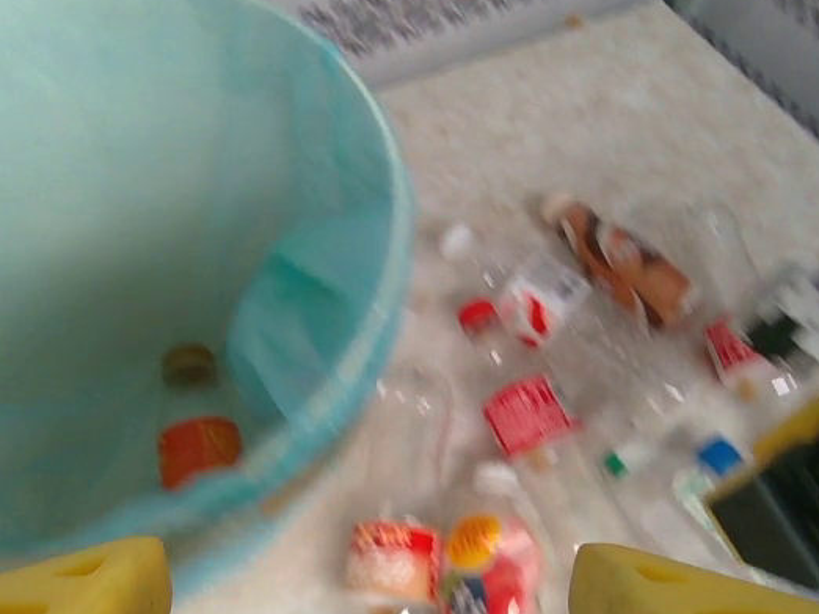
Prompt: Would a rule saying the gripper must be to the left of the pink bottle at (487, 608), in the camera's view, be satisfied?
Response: Yes.

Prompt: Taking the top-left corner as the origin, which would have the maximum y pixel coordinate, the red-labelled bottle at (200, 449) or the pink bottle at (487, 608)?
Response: The pink bottle.

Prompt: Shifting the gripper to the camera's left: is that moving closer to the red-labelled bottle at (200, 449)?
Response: Yes.

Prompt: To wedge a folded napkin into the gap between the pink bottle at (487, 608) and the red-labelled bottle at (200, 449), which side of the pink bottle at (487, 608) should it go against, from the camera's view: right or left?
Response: Left.

